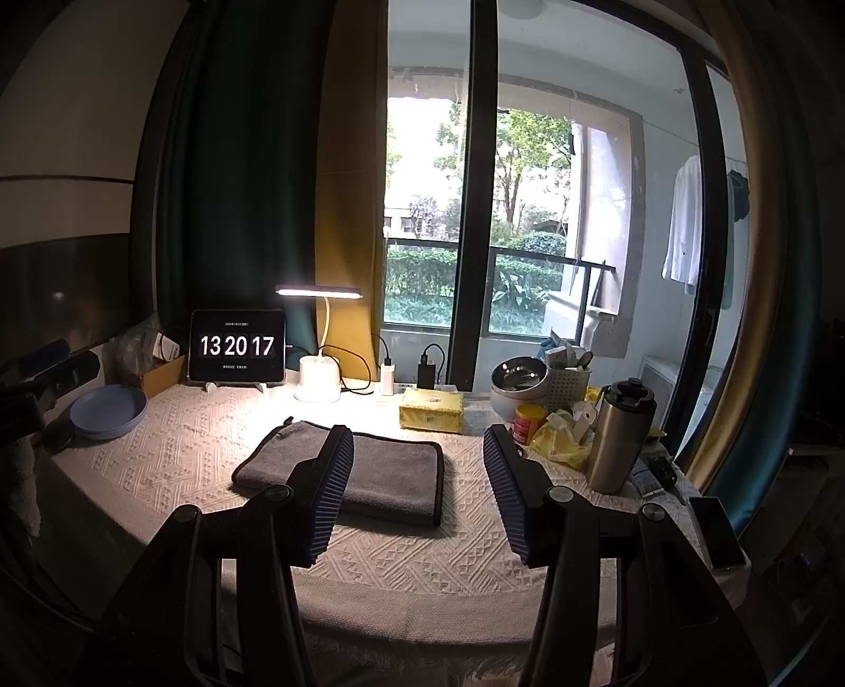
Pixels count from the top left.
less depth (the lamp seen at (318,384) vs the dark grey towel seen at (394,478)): the dark grey towel
